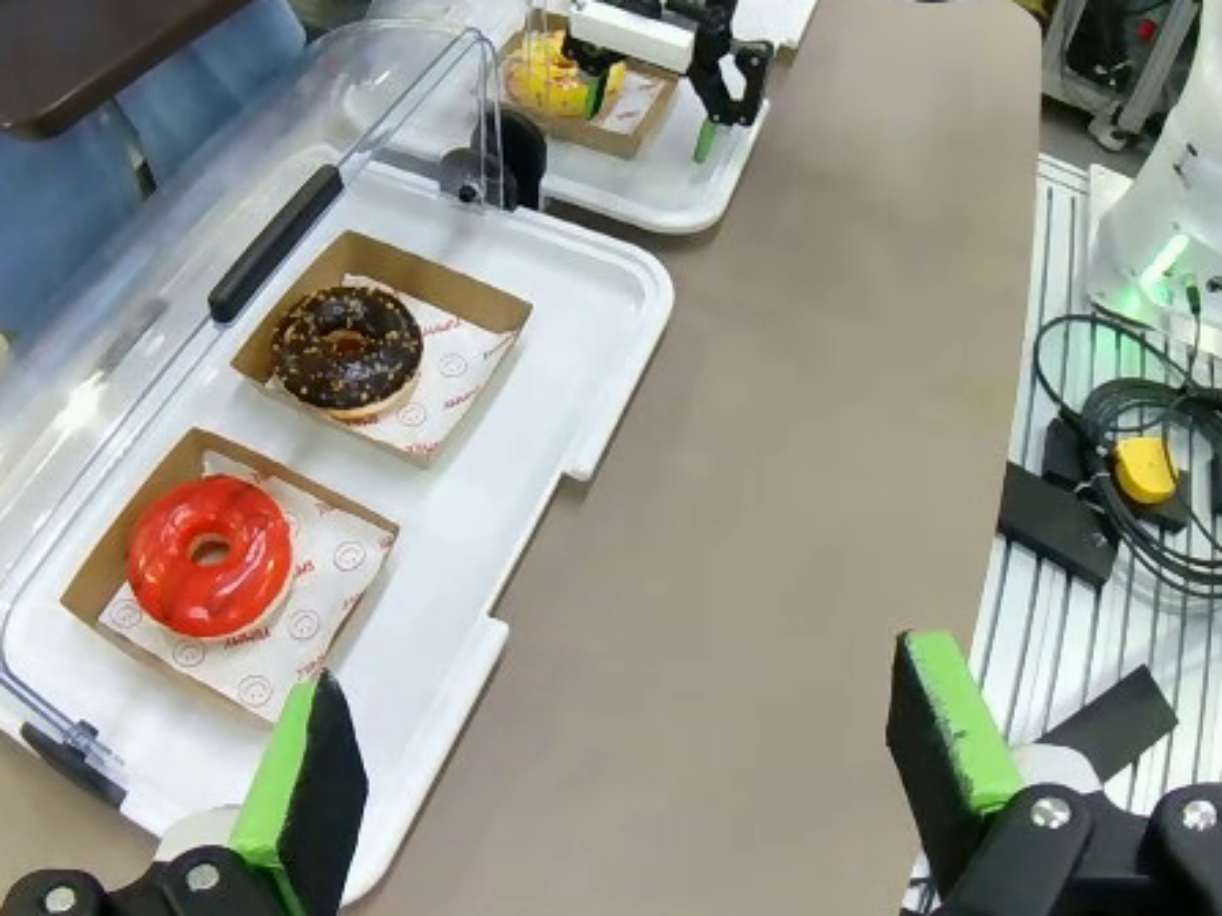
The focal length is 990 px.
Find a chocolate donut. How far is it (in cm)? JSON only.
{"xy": [351, 345], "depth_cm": 58.9}
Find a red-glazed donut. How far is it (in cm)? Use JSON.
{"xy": [211, 550], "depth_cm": 50.9}
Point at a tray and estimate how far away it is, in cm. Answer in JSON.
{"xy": [64, 12], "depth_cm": 50.6}
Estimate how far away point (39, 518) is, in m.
0.35
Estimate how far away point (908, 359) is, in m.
0.65
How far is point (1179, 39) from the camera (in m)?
2.00
